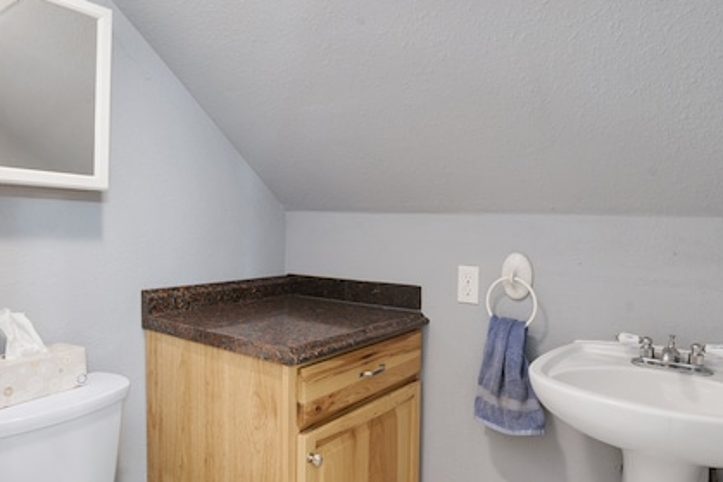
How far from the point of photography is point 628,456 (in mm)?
1157

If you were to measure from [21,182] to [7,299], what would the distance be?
0.30m

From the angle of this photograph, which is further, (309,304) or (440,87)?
(309,304)

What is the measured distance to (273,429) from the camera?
1.24 meters

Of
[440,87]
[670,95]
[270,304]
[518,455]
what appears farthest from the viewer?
[270,304]

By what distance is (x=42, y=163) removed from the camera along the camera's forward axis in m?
1.27

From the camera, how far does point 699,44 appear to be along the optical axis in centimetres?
99

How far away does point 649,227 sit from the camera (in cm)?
134

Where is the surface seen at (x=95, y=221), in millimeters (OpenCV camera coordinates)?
(-753, -55, 1432)

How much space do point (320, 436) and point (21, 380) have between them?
0.69m

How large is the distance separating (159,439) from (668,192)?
5.14ft

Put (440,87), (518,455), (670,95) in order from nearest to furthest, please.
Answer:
(670,95) → (440,87) → (518,455)

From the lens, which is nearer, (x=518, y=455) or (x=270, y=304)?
(x=518, y=455)

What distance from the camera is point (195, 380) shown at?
4.61 ft

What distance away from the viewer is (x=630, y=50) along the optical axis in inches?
41.4

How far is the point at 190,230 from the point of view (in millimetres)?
1683

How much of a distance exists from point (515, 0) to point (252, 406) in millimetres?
1117

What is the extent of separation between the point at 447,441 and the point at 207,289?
37.2 inches

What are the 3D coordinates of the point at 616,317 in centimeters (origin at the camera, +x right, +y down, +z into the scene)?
(70, 21, 139)

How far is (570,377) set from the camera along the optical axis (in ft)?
4.09

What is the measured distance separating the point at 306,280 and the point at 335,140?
65 cm

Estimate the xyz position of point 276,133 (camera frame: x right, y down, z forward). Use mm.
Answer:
(-280, -356, 1671)
